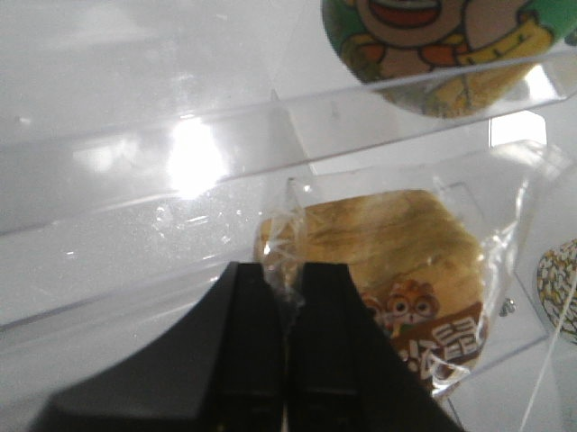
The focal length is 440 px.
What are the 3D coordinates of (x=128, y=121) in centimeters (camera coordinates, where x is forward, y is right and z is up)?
(32.1, -11.6, 5.4)

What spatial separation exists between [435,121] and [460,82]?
0.035 meters

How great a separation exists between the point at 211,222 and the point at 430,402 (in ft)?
0.813

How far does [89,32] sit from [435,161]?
300 mm

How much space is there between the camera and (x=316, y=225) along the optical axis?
15.3 centimetres

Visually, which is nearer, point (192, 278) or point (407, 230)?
point (407, 230)

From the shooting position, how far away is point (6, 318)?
0.816ft

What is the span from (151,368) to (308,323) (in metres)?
0.032

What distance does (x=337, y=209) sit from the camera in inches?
6.37

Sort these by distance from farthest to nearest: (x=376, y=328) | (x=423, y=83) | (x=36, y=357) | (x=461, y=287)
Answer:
(x=36, y=357), (x=461, y=287), (x=423, y=83), (x=376, y=328)

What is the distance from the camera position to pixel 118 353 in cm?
25.7

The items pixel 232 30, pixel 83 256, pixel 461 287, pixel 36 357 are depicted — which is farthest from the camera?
pixel 232 30

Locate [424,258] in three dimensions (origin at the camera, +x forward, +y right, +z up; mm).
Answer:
(147, 45, -21)

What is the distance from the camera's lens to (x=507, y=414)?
307mm

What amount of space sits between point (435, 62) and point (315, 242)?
0.067 meters

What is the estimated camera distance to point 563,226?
1.287ft

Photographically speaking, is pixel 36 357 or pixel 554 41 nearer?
pixel 554 41

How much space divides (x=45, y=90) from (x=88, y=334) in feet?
0.568

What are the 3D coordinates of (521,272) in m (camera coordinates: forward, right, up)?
(0.361, 0.188, -0.062)

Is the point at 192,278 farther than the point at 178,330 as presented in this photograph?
Yes

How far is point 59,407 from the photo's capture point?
61mm

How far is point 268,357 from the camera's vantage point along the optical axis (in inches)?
3.13

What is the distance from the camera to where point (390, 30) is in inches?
4.27
